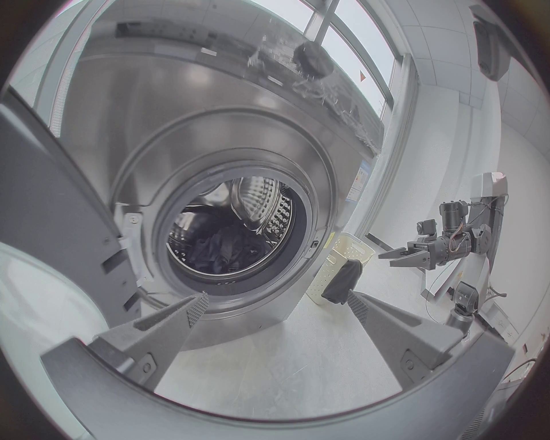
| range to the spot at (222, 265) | 0.41 m |
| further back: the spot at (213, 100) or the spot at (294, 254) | the spot at (294, 254) |
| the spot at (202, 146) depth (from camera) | 0.16 m |
